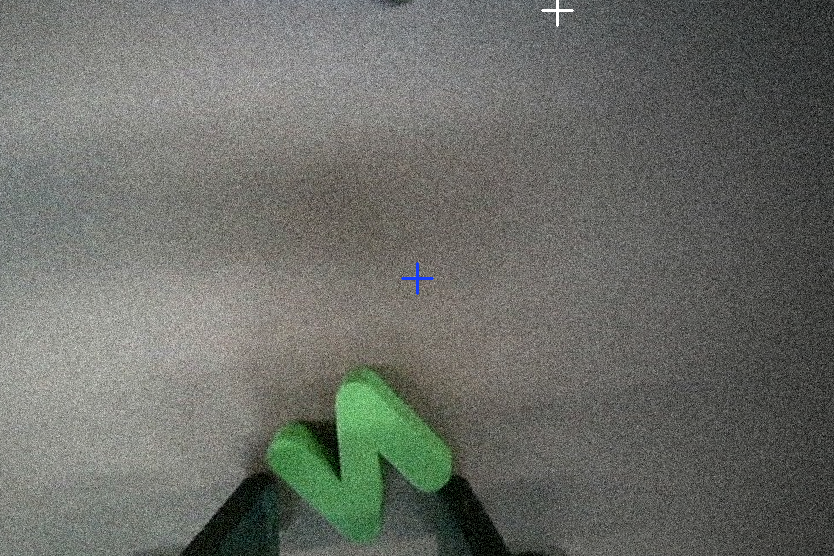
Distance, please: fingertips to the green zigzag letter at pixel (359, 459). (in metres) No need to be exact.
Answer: 0.03 m
